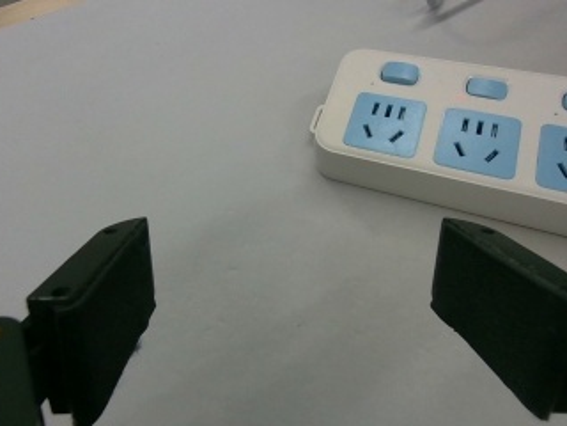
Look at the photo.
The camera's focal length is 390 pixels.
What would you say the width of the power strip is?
Around 3.4 cm across.
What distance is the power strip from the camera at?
17.3 cm.
